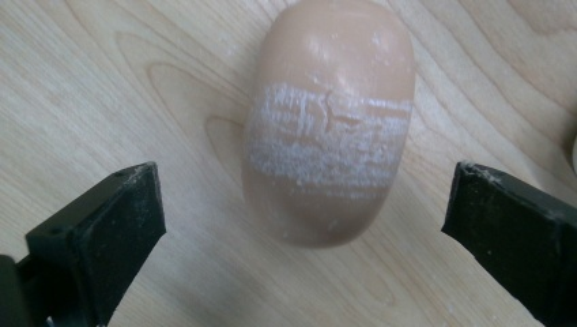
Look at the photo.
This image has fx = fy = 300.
The distance from the camera to the point at (539,34) is 11 centimetres.
Measured from the camera, the point at (489,105) is 12 centimetres away.
Between the point at (486,254) and the point at (75,173), the one that comes first in depth is the point at (486,254).
